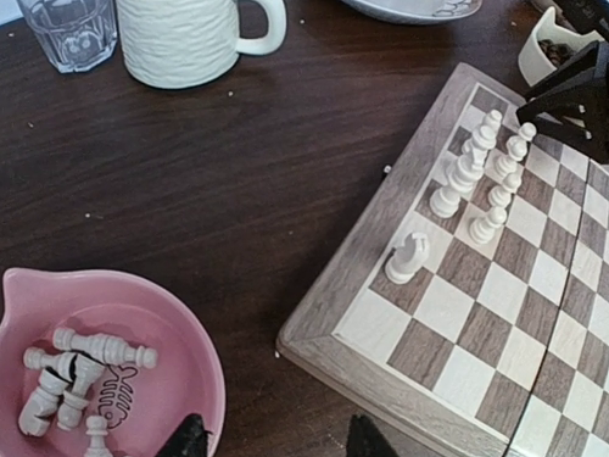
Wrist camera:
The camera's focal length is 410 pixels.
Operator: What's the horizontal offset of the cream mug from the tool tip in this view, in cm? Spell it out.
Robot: left: seven centimetres
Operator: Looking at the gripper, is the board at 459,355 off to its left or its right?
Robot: right
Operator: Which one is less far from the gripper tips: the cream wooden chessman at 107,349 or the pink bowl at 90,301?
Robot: the cream wooden chessman
